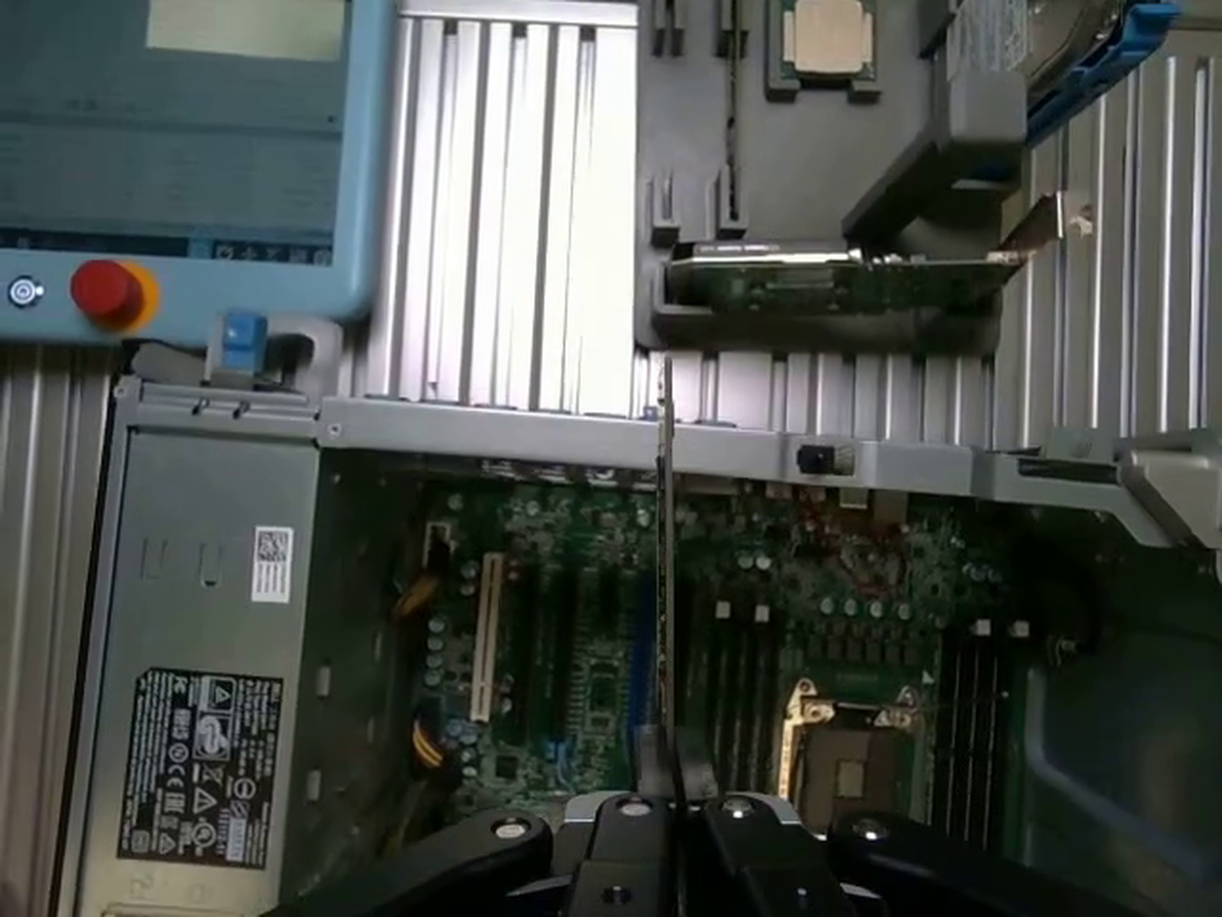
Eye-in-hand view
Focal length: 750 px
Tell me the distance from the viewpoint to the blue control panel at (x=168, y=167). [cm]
Its depth is about 39.8 cm.

